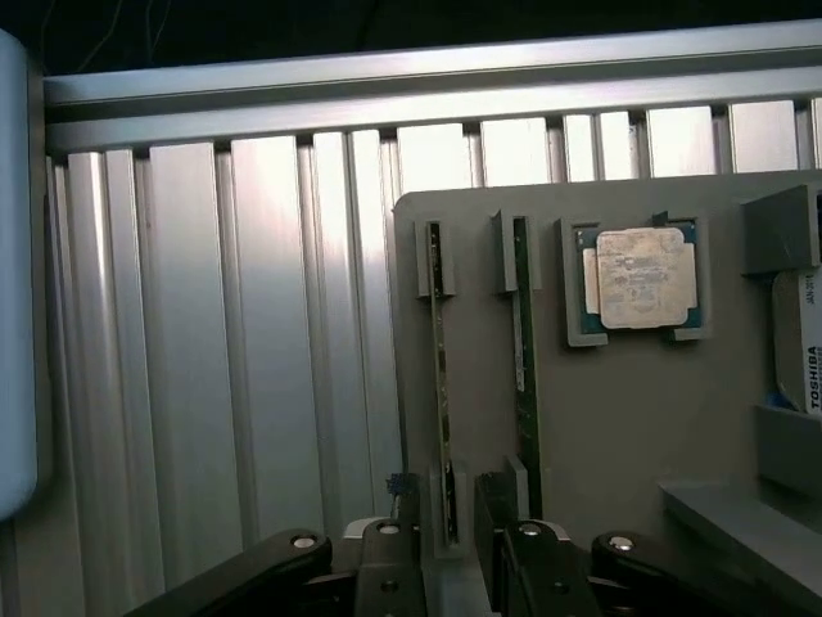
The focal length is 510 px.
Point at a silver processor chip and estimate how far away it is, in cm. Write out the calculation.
Location: (646, 269)
Endpoints: (585, 282), (696, 274)
Apparent span = sqrt((696 - 585)^2 + (282 - 274)^2) = 111 px
True span ≈ 4.9 cm
Depth = focal length * true span / apparent span = 510 * 4.9 / 111 = 22.5 cm
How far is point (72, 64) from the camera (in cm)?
110.5
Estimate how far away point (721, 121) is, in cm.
24.2
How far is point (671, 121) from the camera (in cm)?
24.0
